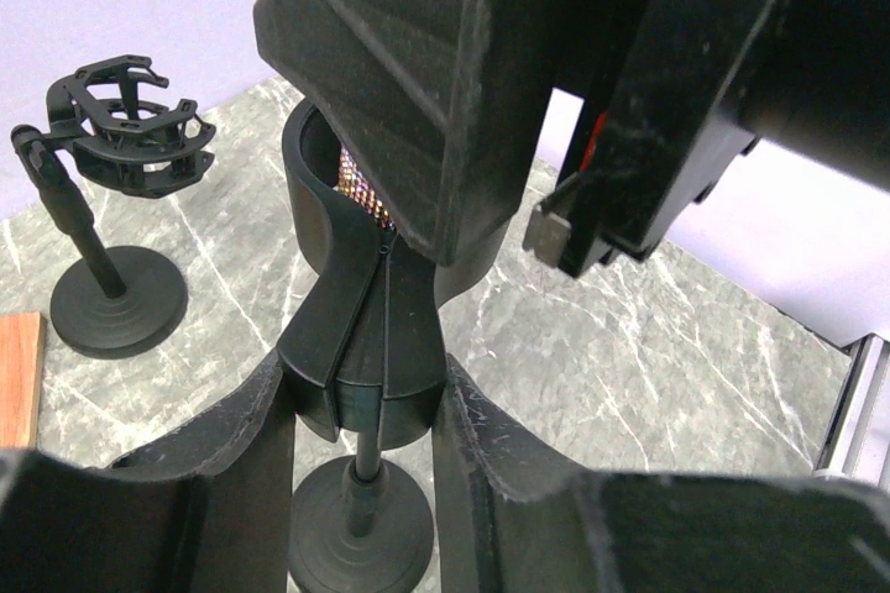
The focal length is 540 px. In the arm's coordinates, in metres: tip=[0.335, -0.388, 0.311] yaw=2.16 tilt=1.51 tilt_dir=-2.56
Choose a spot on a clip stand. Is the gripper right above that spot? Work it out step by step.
Clip stand: pixel (118, 297)
Spot straight below the gripper: (373, 362)
Error right in the image ≈ -0.200 m
Error up in the image ≈ 0.192 m
Image right, in the arm's axes = (cos(yaw), sin(yaw)) = (cos(2.16), sin(2.16)) = (-0.556, 0.831)
Image up, in the arm's axes = (-sin(yaw), cos(yaw)) = (-0.831, -0.556)
Move = error right * image right + error up * image up = -0.200 * (-0.556, 0.831) + 0.192 * (-0.831, -0.556) = (-0.048, -0.273) m
Target = tip + move = (0.335, -0.388) + (-0.048, -0.273) = (0.287, -0.661) m
Distance to move = sqrt((-0.048)^2 + (-0.273)^2) = 0.277 m
Lined up (within 0.02 m)? 0.277 >= 0.02, so no
